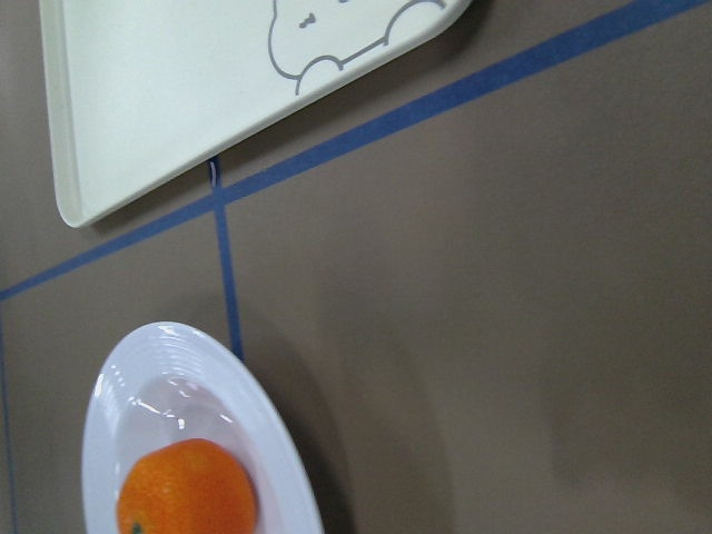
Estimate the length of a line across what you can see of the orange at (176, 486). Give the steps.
Actual size ≈ 6.3 cm
Opposite edges: (124, 486), (250, 486)
Size in pixels = 250 - 124 = 126 px
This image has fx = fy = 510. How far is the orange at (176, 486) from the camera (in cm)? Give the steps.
Distance = focal length × actual size / size in pixels = 510 × 6.3 / 126 = 25.5 cm
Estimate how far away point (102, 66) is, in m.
0.39
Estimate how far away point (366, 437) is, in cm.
23.6
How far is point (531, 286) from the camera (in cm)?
18.8
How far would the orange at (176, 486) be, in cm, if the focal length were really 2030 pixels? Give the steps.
Distance = focal length × actual size / size in pixels = 2030 × 6.3 / 126 = 101.5 cm
